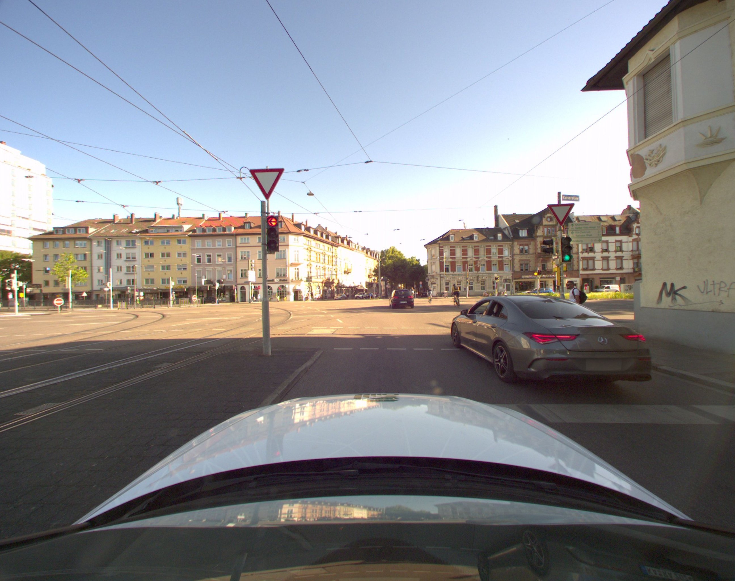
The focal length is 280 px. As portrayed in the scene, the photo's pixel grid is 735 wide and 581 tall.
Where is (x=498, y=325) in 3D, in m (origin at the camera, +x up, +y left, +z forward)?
(-0.63, -2.17, 4.76)

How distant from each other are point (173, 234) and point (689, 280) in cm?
7201

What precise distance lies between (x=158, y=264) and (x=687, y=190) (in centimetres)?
7431

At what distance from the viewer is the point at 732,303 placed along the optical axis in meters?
5.63

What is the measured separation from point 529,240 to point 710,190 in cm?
5769

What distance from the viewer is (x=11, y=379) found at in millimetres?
4716

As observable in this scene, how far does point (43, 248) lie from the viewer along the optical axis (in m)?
59.0

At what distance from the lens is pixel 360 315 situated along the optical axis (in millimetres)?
15853

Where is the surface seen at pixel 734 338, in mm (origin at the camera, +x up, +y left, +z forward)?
(-983, -7320, 5562)

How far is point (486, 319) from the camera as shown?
538 cm

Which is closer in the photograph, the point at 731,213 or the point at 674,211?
the point at 731,213

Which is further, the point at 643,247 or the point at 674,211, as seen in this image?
the point at 643,247

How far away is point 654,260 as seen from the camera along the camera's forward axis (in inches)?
283

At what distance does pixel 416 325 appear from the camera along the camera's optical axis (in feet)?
37.0

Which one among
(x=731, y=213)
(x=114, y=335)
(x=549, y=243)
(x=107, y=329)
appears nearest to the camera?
(x=731, y=213)

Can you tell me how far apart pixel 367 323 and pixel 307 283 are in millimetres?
51526

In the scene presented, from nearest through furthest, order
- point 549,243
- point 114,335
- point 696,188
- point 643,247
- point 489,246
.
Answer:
point 696,188 → point 643,247 → point 549,243 → point 114,335 → point 489,246

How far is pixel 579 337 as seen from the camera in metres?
3.53

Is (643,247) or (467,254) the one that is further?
(467,254)

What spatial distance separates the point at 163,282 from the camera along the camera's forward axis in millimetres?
58740

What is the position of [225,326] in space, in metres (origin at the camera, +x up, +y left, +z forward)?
(-1.61, 6.30, 11.73)

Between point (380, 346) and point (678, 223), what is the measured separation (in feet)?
25.5

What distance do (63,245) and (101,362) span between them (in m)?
81.1
